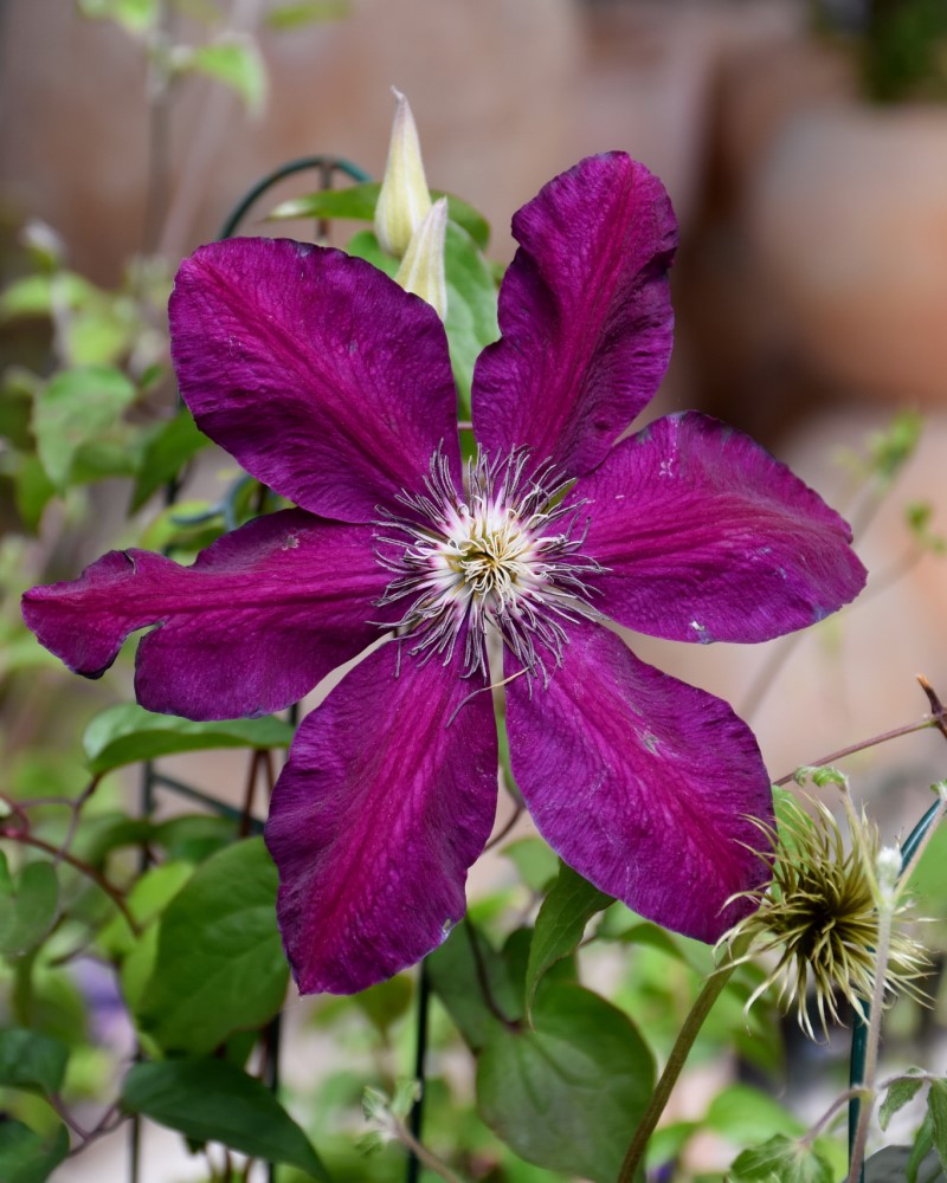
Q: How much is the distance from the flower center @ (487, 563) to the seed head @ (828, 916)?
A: Roughly 8.6cm.
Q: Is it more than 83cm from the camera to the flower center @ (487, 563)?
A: No.
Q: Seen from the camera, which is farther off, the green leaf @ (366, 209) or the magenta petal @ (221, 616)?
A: The green leaf.
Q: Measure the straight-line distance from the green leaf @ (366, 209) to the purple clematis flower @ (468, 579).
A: Roughly 9.9cm.
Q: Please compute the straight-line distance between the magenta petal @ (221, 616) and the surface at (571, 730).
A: Roughly 6.2cm.
